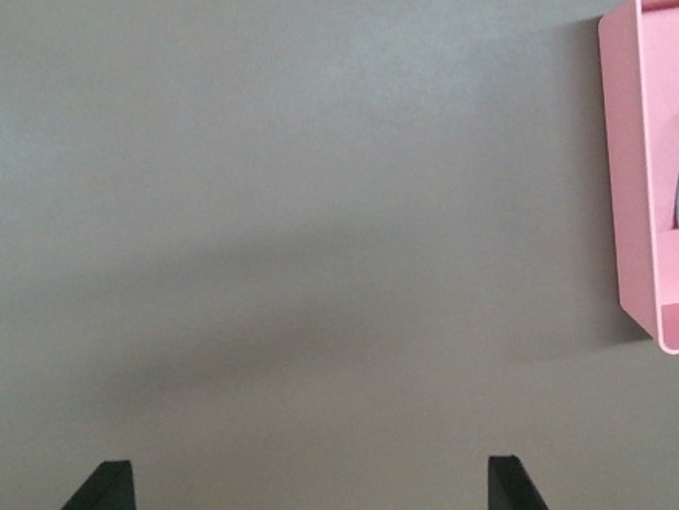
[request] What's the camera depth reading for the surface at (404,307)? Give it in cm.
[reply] 63 centimeters
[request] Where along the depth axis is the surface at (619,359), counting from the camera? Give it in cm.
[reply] 64 centimeters
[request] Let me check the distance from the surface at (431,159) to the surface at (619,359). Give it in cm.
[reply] 30 centimeters
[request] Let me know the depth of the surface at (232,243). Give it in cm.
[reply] 62 centimeters
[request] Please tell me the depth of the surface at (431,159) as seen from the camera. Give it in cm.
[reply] 60 centimeters
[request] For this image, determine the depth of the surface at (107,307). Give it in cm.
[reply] 64 centimeters
